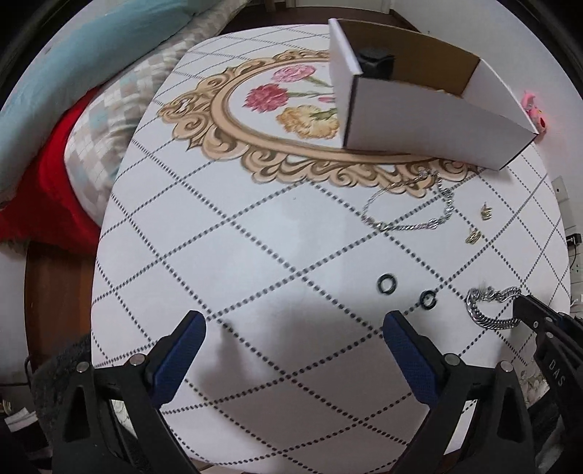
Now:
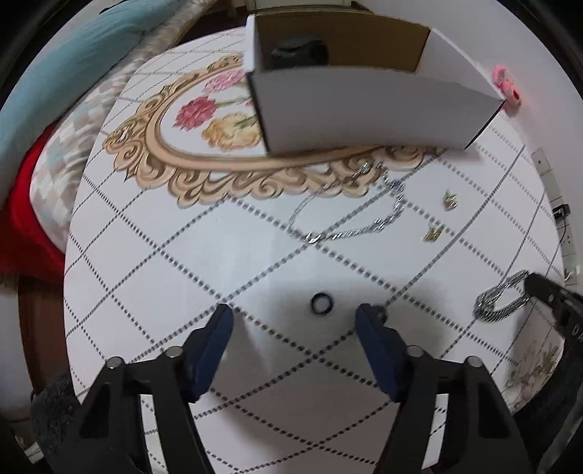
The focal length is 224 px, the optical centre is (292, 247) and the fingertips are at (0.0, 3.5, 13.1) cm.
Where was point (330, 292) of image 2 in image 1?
[394, 275]
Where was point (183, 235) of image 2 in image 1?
[257, 209]
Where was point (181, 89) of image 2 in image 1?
[247, 73]
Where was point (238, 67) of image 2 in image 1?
[305, 62]
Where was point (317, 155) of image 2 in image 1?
[385, 156]
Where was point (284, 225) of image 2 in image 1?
[358, 212]
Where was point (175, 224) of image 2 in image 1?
[248, 198]
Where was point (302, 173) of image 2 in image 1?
[374, 169]
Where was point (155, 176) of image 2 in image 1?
[225, 149]
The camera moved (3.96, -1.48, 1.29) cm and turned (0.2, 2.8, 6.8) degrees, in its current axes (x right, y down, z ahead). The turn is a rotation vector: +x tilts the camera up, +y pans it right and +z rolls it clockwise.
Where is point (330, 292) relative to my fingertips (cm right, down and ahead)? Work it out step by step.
In image 1: (394, 275)
Lens distortion: too large to triangulate
Depth by eye ~ 12.5 cm
Right of the camera = (x - centre x) * depth / focal length = (330 - 292) * 12.5 / 224 = 2.1 cm
Down from the camera = (y - centre y) * depth / focal length = (292 - 247) * 12.5 / 224 = 2.5 cm
Offset = (right, down, depth) - fingertips = (2.1, 2.5, 12.5) - (0.0, 3.5, 13.1) = (2.1, -1.0, -0.6) cm
Between the fingers? maybe
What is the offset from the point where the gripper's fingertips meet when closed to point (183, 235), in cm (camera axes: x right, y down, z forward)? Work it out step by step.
In image 1: (257, 209)
Lens distortion: too large to triangulate
Depth by eye ~ 13.9 cm
Right of the camera ~ -7.4 cm
Down from the camera ~ -0.8 cm
Offset = (right, down, depth) - fingertips = (-7.4, -0.8, 13.9) - (0.0, 3.5, 13.1) = (-7.4, -4.3, 0.8) cm
Between the fingers? no
